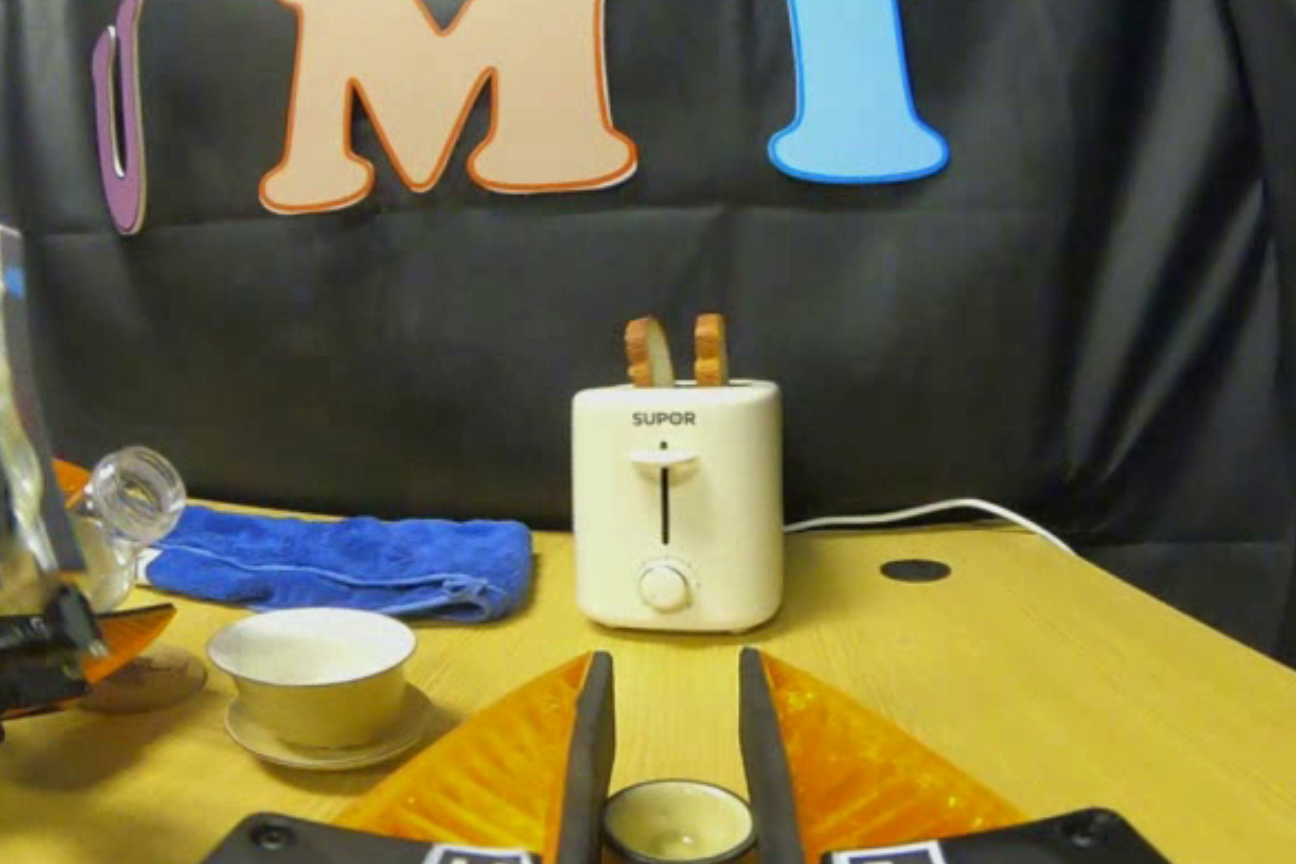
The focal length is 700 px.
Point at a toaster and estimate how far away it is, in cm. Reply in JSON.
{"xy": [677, 507], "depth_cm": 40.6}
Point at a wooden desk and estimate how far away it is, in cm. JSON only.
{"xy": [1171, 736], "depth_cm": 21.6}
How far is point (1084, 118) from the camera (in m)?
0.583
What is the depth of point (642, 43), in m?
0.618
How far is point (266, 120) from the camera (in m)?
0.610
